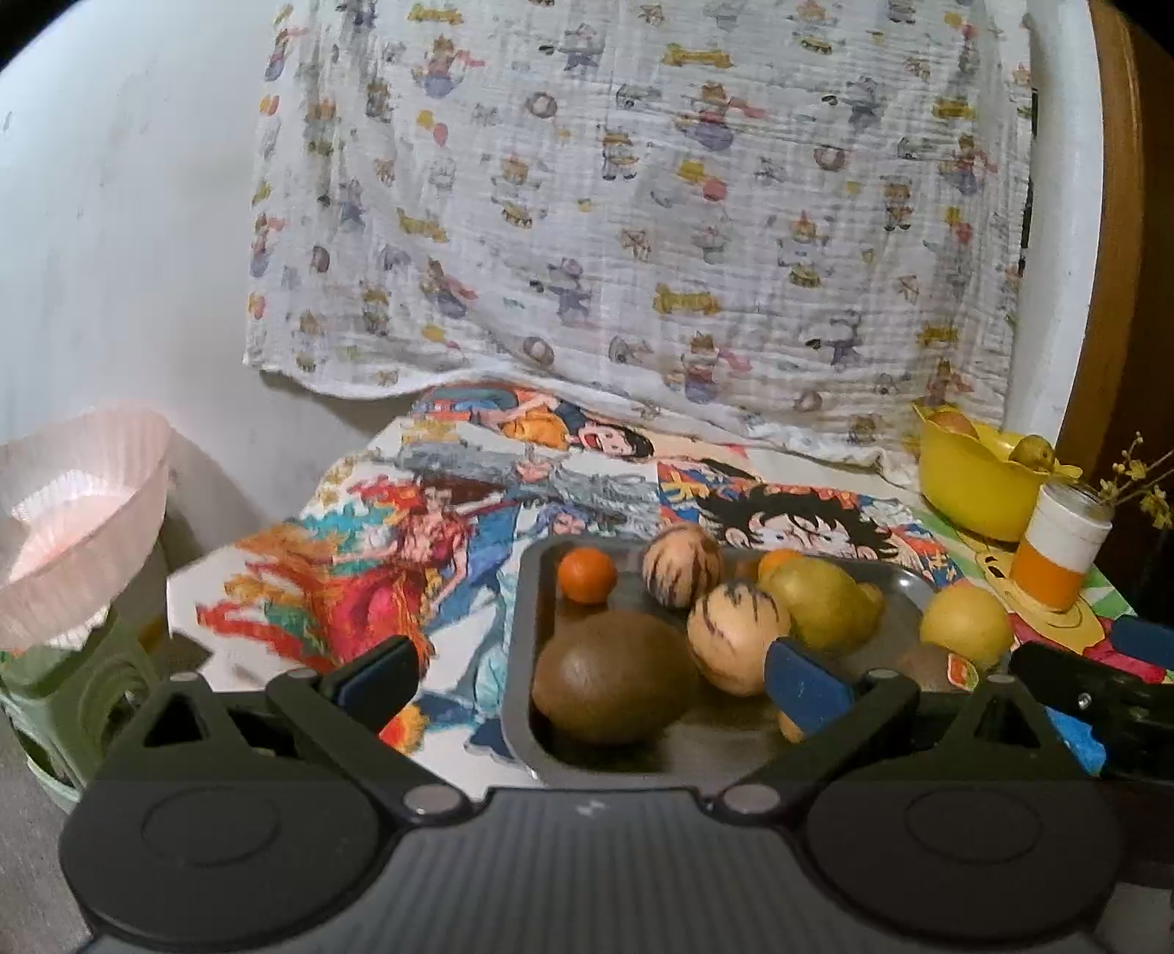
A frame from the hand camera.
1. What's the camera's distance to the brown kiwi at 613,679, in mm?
197 mm
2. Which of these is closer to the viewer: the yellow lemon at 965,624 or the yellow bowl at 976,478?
The yellow lemon
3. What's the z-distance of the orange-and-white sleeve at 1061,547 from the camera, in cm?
33.8 cm
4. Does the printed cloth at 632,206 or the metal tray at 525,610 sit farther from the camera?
The printed cloth
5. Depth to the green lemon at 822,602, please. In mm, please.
264 mm
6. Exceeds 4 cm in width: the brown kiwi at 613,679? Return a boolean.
True
